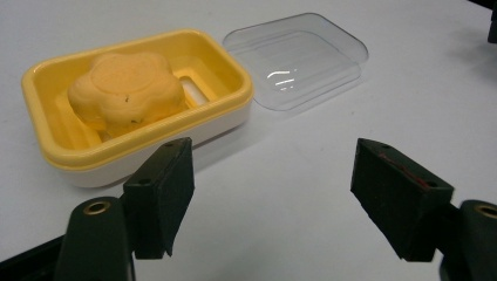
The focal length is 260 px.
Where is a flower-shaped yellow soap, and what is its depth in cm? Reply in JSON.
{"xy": [128, 94], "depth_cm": 14.2}
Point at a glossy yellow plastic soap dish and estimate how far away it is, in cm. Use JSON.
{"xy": [95, 157], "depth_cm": 12.9}
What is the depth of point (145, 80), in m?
0.150
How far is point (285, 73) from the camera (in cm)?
24.5
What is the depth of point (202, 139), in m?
0.171
